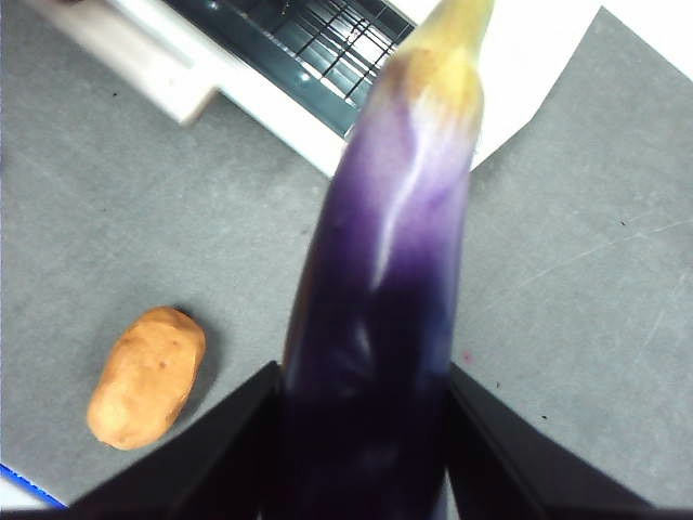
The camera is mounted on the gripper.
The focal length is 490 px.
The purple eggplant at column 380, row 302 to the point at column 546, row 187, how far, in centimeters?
48.9 centimeters

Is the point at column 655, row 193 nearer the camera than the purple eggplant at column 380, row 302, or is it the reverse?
the purple eggplant at column 380, row 302

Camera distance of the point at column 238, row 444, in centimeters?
8.7 centimeters

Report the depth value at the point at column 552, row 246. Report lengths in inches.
19.9 inches

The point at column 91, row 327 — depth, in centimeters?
35.1 centimeters

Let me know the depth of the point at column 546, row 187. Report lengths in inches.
20.8 inches

